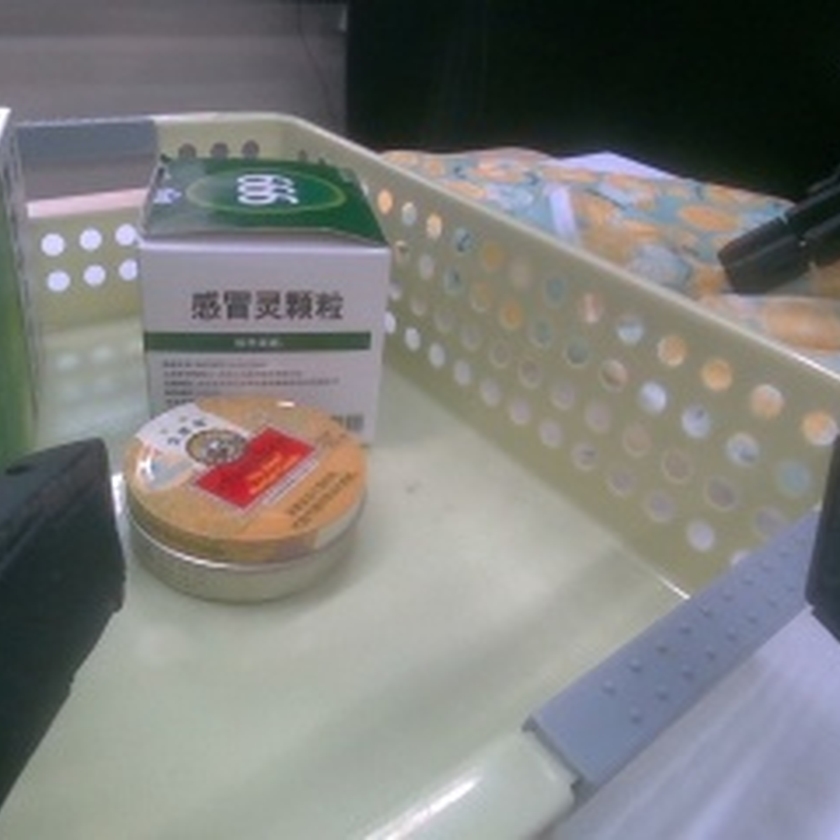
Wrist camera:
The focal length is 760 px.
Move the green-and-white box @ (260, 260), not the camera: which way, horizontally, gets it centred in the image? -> right
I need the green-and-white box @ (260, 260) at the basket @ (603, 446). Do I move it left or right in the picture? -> right
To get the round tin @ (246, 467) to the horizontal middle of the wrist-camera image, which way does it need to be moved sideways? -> right
